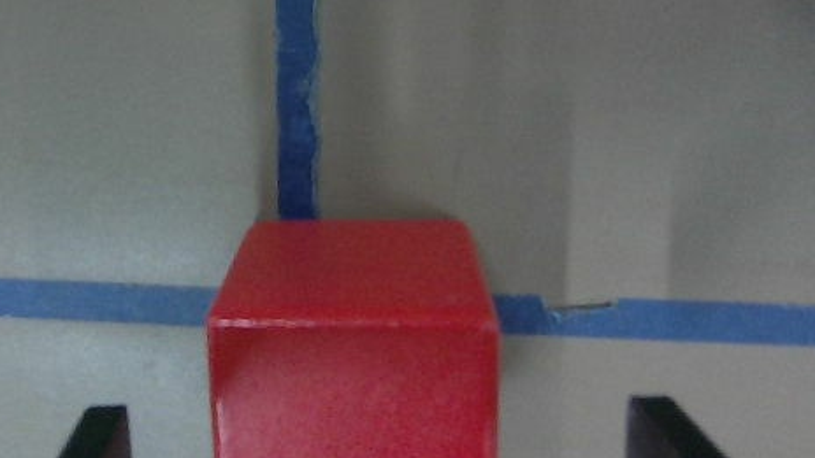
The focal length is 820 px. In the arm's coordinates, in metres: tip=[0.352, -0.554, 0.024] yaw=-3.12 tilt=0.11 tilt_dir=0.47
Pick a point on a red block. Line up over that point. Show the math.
Red block: pixel (353, 378)
Spot straight below the gripper: (372, 418)
Offset right in the picture ≈ -0.003 m
Offset up in the picture ≈ 0.019 m
Picture right, in the arm's axes = (cos(yaw), sin(yaw)) = (cos(-3.12), sin(-3.12)) = (-1.000, -0.022)
Picture up, in the arm's axes = (-sin(yaw), cos(yaw)) = (0.022, -1.000)
Move = offset right × picture right + offset up × picture up = -0.003 × (-1.000, -0.022) + 0.019 × (0.022, -1.000) = (0.003, -0.019) m
New position = tip + move = (0.352, -0.554) + (0.003, -0.019) = (0.355, -0.573) m
Distance to move = √(0.003² + (-0.019)²) = 0.019 m
Lined up before moving (within 0.02 m)? 0.019 < 0.02, so yes
